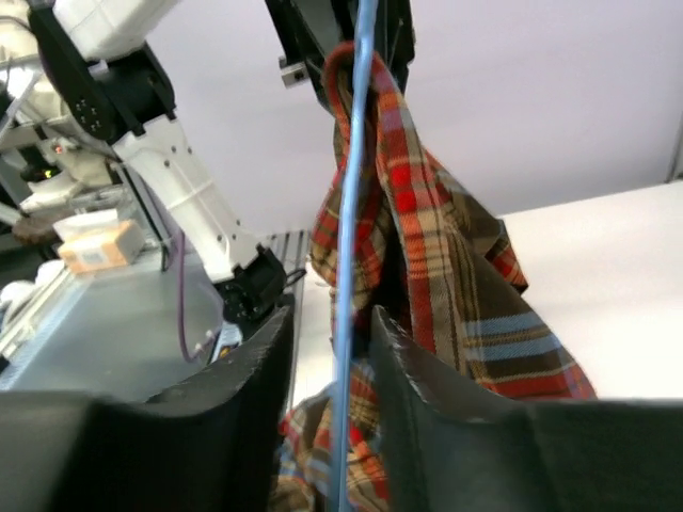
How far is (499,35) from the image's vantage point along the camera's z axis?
0.660 metres

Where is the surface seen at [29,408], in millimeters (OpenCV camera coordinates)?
(-25, 12, 33)

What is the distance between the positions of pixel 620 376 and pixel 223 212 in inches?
19.18

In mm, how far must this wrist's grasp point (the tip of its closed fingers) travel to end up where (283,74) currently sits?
161

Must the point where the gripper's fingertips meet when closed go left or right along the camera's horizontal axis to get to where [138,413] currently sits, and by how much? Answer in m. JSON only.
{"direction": "left", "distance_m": 0.016}

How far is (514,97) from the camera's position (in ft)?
2.346

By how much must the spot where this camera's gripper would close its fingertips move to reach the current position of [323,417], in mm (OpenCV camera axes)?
(-14, 139, 271)

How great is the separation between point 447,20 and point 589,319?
0.489 metres

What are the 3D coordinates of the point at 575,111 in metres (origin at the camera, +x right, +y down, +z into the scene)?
(0.413, -0.261, 0.729)

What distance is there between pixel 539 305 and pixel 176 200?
481mm

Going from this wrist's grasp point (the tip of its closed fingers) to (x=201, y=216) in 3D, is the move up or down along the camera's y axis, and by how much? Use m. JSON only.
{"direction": "up", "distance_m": 0.070}

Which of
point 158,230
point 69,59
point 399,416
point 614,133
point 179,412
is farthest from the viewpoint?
point 158,230

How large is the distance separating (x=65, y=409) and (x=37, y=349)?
0.875m

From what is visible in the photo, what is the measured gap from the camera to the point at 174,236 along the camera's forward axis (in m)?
0.860

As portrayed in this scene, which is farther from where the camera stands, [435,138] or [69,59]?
[435,138]

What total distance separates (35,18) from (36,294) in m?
0.717

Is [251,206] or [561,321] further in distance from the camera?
[251,206]

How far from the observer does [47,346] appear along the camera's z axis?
28.62 inches

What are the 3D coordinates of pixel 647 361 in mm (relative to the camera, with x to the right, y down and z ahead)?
(343, 114, 464)

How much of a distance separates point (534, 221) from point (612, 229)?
4.63 inches

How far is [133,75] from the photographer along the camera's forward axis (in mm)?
419

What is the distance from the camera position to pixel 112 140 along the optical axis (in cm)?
42.1

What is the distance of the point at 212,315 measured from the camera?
69.6cm

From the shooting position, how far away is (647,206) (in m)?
0.692

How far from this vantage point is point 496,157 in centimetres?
77.6

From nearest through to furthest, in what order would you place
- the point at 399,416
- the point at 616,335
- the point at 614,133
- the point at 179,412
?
the point at 179,412 → the point at 399,416 → the point at 616,335 → the point at 614,133
